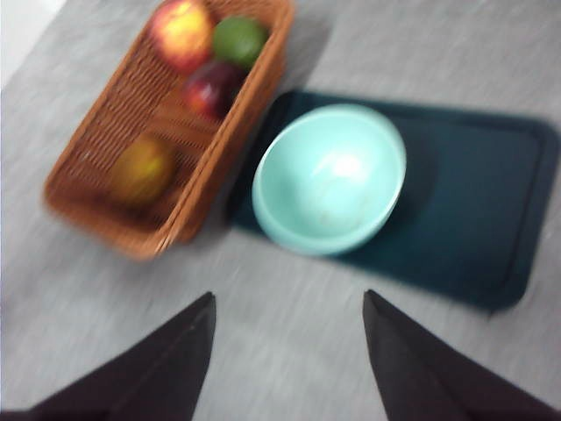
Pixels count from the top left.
- Is the separation between the dark red fruit @ 212,88 and the camera under 51 cm?
- yes
- Need to know the nearer one: pixel 34,142 or pixel 136,324.
- pixel 136,324
- What distance is the apple @ 182,31 from the camera at? (Unit: centimetres)
- 43.6 cm
